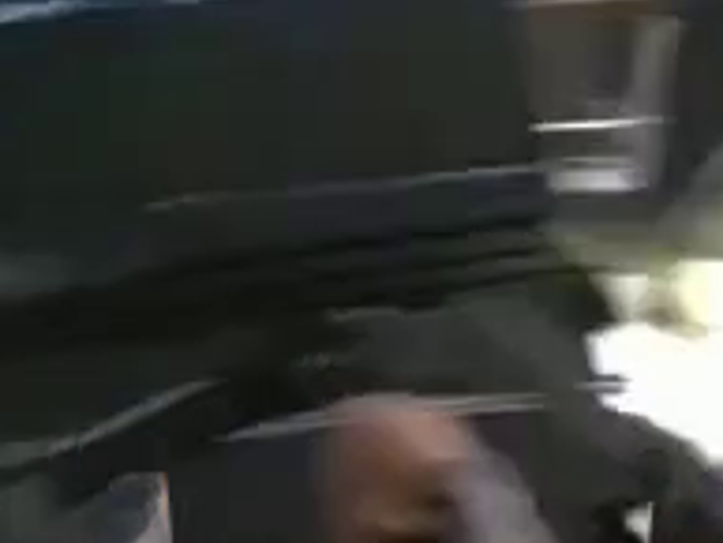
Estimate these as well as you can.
From the viewpoint of this photo, the spot at (x=425, y=241) is 53.2 cm away.
The spot at (x=95, y=293) appears at a camera distance of 51.5 cm.
Between the spot at (x=357, y=249) and the spot at (x=1, y=166), the greater distance from the camera belongs to the spot at (x=1, y=166).
